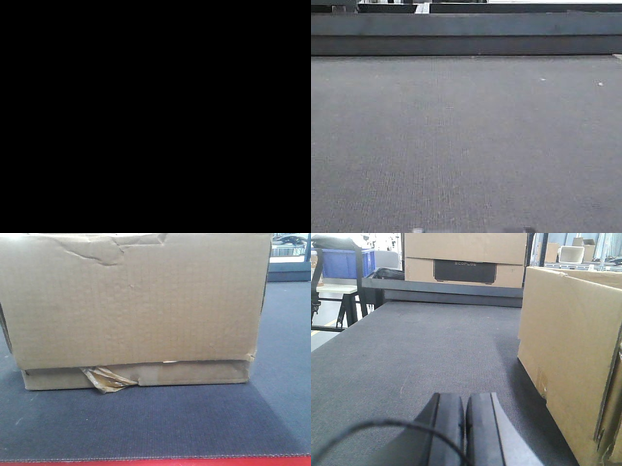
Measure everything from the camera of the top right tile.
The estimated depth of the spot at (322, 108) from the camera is 674 mm.
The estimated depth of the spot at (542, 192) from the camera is 457 mm.
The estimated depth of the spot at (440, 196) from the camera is 450 mm.
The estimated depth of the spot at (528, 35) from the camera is 951 mm.
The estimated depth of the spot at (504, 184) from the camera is 471 mm.
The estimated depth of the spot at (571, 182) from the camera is 475 mm.
